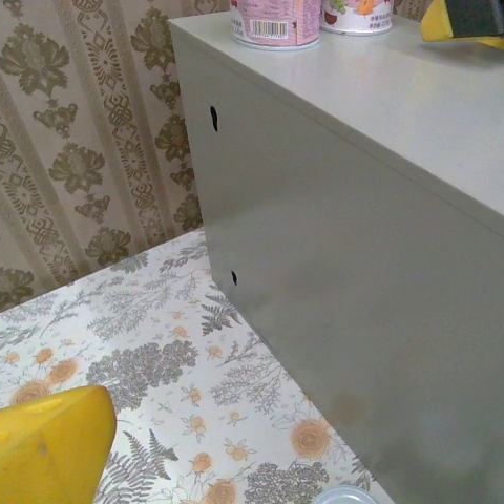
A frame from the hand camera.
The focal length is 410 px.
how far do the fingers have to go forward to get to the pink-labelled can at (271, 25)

287 millimeters

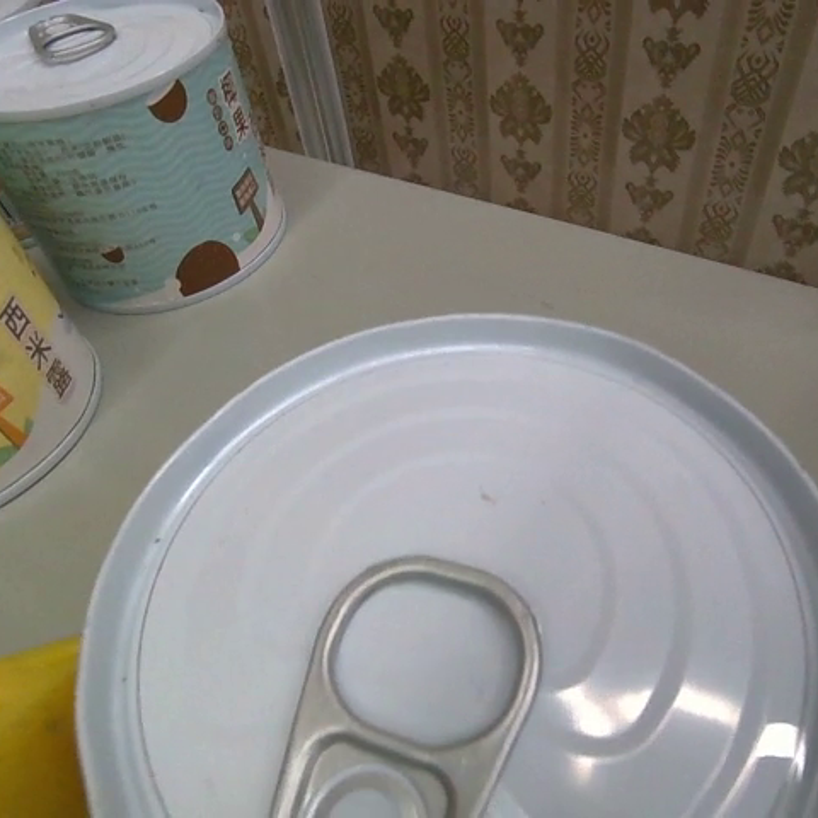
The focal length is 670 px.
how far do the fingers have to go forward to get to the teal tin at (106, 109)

99 millimeters

